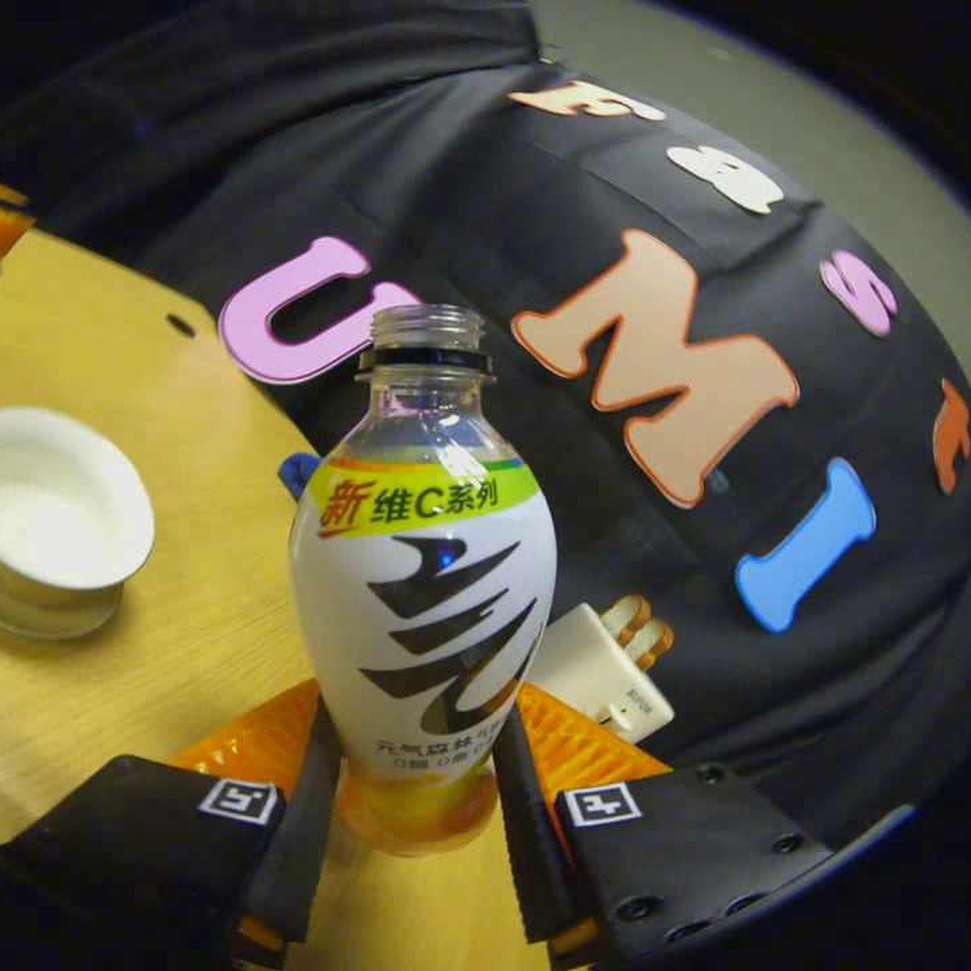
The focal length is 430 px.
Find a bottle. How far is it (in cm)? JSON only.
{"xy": [422, 548], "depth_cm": 7.6}
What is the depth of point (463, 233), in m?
0.633
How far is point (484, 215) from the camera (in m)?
0.618
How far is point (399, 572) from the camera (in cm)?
7.6
